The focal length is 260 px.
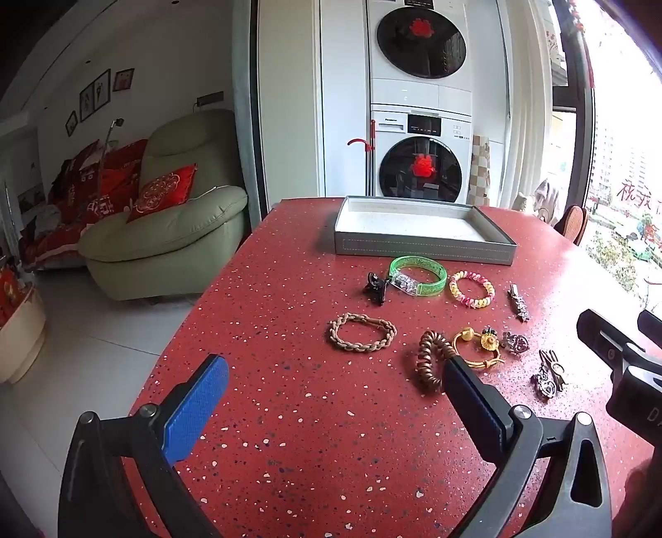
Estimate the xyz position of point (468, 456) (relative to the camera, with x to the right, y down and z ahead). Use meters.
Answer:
(0.093, 0.119, 0.126)

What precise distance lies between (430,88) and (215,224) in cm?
127.2

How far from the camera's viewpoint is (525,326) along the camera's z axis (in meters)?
0.225

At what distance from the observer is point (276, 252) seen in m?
0.391

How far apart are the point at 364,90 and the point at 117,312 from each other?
6.095 feet

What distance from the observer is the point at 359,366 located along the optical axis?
205 mm

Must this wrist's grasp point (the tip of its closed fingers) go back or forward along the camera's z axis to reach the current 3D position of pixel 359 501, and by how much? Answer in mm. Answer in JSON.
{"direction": "back", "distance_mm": 19}

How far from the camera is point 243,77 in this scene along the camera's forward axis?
2.718 feet

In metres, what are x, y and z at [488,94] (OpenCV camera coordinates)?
(0.971, -1.188, 1.051)

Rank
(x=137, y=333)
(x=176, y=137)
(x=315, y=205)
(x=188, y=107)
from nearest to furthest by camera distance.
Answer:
(x=315, y=205) → (x=137, y=333) → (x=176, y=137) → (x=188, y=107)

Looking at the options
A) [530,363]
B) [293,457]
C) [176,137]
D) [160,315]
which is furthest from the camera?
[176,137]

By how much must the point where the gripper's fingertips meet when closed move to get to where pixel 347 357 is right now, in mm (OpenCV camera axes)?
(12, 30, 83)

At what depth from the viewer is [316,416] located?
0.167m

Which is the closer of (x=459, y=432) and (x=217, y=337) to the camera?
(x=459, y=432)

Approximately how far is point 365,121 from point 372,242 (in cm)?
116.7

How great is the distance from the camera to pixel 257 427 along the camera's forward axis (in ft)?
0.518

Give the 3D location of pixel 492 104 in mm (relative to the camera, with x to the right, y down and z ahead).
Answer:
(1016, -1136, 1091)

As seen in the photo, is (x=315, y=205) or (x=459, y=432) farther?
(x=315, y=205)

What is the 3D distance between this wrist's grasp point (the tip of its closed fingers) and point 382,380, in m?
0.085

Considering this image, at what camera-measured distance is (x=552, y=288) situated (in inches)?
11.07

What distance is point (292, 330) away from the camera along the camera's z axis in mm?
244

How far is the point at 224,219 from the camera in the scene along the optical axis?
2.985 feet

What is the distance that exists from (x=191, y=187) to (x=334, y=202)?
1.109 m

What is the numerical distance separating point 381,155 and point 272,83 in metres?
0.692

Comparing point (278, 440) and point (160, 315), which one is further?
point (160, 315)

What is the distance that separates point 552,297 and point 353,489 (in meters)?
0.348

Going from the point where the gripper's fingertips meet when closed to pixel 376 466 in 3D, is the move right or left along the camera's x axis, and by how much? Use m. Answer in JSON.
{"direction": "right", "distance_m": 0.028}
